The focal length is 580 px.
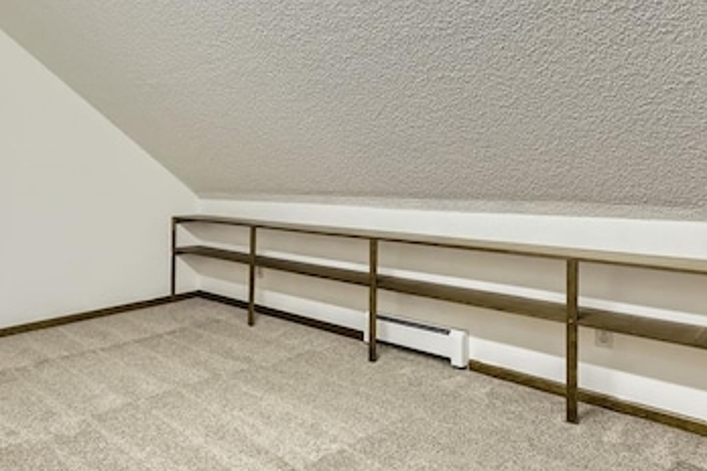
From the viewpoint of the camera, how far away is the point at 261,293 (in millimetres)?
4521

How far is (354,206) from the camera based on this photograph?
3.79 meters

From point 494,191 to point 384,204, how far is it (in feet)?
2.64

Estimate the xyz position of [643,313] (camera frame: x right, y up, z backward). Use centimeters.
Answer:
(129, -33, -281)

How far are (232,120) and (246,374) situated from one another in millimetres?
1422

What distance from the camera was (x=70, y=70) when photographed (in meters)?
3.58

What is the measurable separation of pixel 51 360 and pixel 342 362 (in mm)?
1650

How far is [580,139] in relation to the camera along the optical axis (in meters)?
2.39

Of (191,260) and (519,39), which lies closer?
(519,39)

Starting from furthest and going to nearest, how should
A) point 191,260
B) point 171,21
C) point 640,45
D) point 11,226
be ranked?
point 191,260, point 11,226, point 171,21, point 640,45

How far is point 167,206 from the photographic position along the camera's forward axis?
460cm

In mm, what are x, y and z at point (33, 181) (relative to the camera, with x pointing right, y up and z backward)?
(-2148, 363, -3712)

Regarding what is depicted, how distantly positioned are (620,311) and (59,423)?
255 centimetres

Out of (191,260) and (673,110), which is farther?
(191,260)

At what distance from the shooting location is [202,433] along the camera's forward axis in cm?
247

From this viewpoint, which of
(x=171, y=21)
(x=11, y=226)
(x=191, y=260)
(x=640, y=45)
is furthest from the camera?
(x=191, y=260)

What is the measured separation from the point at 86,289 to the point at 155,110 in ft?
4.75

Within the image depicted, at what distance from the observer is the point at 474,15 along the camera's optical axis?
77.2 inches

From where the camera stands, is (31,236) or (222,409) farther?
(31,236)

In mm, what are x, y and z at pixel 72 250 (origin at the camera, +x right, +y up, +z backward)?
(-1997, -100, -3994)

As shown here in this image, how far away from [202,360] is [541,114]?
7.36 feet

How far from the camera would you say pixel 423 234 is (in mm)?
3475

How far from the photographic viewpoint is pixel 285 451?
234cm
